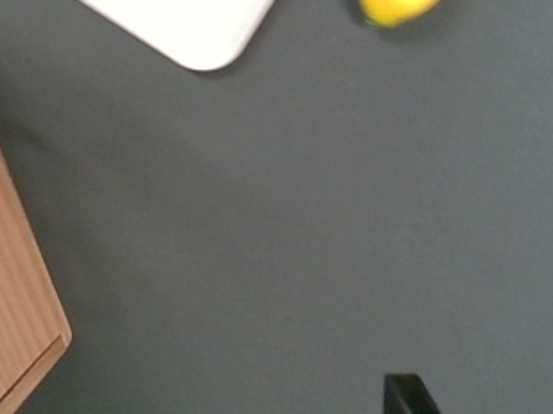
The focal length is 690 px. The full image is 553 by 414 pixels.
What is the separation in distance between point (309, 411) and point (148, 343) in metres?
0.151

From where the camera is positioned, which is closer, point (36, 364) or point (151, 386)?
point (36, 364)

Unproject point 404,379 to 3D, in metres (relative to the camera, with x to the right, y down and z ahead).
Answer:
(0.024, 0.033, 0.138)

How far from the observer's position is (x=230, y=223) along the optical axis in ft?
1.879

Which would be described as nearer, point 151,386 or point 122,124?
point 122,124

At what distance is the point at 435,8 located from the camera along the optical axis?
20.01 inches

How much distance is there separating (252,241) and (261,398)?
14.4 cm

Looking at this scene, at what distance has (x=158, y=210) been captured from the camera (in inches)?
22.69

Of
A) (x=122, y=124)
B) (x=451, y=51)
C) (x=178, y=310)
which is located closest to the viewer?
(x=451, y=51)

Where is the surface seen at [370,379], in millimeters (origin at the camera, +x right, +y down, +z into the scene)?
(77, 142, 598)

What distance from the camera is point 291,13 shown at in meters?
0.520

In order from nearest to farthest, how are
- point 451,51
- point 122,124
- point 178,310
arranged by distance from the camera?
1. point 451,51
2. point 122,124
3. point 178,310

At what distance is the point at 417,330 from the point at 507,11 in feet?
0.848

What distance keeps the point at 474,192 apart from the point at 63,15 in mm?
353

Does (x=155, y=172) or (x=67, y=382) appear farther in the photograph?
(x=67, y=382)

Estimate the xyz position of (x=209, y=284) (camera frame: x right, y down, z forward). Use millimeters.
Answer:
(-58, 64, 590)

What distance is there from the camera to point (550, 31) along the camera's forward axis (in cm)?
50.5

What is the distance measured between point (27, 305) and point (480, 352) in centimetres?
36.6

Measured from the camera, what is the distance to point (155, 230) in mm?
582

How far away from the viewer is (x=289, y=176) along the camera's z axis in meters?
0.556

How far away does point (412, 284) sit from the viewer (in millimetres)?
570

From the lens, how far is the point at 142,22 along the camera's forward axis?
53.1cm

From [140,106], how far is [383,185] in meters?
0.203
